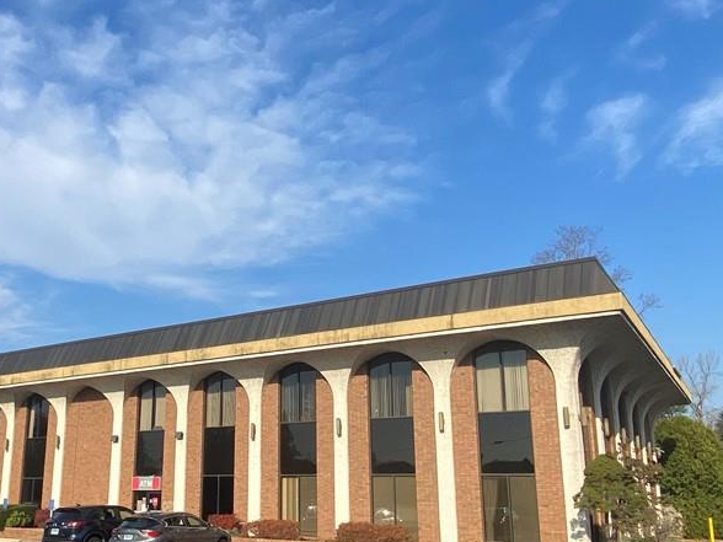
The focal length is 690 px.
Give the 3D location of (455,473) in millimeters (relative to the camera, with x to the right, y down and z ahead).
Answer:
(2968, 6596, 22213)

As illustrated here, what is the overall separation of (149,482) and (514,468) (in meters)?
15.4

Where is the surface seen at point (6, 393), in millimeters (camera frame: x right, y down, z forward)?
(-18385, 6386, 33099)

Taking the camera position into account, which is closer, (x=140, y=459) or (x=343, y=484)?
(x=343, y=484)

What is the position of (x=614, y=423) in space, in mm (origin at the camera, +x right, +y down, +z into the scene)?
(9910, 6230, 28679)

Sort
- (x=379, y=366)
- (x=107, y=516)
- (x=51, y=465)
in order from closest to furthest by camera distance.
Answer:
(x=107, y=516)
(x=379, y=366)
(x=51, y=465)

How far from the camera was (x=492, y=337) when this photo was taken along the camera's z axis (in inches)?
894

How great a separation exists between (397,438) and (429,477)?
69.2 inches

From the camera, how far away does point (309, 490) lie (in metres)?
24.7

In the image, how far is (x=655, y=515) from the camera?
19601 mm

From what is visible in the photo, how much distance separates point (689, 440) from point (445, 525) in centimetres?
1894

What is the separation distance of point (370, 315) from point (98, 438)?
49.7ft

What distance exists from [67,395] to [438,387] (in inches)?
738

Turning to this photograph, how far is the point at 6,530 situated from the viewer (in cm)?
2573

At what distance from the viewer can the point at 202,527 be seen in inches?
742

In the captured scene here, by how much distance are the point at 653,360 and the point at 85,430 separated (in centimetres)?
2438

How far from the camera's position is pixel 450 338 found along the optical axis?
898 inches

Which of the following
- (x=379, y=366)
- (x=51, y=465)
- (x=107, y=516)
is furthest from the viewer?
(x=51, y=465)

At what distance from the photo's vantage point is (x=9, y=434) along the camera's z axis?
1290 inches

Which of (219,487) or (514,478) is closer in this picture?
(514,478)

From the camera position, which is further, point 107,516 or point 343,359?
point 343,359

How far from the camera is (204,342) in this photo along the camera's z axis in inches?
1083

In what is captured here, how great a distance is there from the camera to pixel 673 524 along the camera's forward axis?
28.2m
